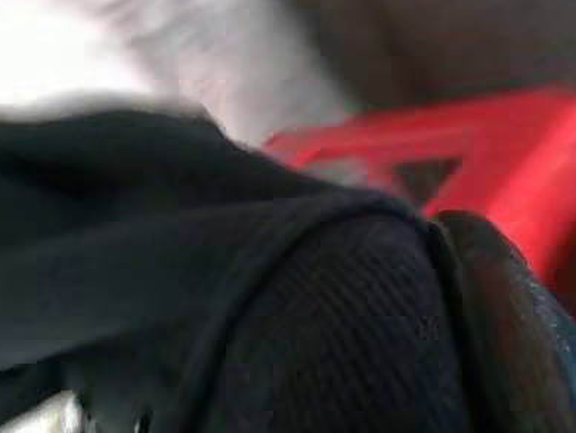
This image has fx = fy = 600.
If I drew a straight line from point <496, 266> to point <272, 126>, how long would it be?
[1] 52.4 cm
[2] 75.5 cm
[2] 75.5 cm
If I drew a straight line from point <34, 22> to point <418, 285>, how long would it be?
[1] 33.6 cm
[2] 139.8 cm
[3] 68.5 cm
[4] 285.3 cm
[3] 68.5 cm
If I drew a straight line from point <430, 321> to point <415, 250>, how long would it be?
0.9 cm
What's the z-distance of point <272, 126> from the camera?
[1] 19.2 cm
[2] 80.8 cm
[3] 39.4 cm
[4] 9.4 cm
[2] 80.8 cm
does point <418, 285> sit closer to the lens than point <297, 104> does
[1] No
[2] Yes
[2] Yes
